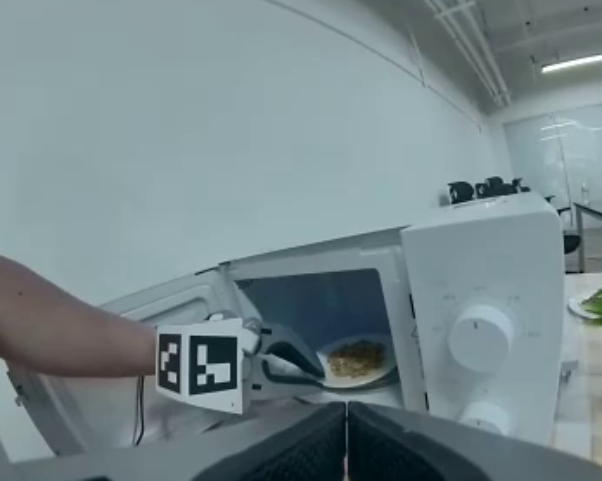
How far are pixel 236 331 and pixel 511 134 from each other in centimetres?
569.3

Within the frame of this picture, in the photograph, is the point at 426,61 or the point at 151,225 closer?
the point at 151,225

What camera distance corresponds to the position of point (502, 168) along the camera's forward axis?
4055mm

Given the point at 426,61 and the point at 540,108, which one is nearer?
the point at 426,61

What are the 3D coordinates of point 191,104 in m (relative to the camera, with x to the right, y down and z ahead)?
(-0.366, -0.447, 0.816)

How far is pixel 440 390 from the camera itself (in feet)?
0.517

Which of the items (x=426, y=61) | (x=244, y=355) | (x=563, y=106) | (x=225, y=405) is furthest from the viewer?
(x=563, y=106)

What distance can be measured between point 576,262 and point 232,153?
3335mm

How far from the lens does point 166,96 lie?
76.7 centimetres

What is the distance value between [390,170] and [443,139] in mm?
1184

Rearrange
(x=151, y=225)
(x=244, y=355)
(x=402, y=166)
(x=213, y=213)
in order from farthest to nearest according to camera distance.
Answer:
1. (x=402, y=166)
2. (x=213, y=213)
3. (x=151, y=225)
4. (x=244, y=355)

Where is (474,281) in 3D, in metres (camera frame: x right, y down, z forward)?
(0.101, 0.022, 0.130)

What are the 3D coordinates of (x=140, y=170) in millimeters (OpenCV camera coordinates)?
(-453, -204, 702)

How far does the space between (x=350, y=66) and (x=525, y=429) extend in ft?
5.672

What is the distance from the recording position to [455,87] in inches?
108.97

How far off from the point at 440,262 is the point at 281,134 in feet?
3.308

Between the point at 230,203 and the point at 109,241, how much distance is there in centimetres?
38.0

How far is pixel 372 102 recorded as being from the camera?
4.914 feet

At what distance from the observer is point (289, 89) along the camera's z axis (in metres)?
1.091

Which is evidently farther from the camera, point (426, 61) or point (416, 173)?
point (426, 61)

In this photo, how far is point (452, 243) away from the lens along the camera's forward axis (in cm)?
13.7

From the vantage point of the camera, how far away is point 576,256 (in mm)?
1883

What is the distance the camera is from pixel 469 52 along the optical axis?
239.9 centimetres
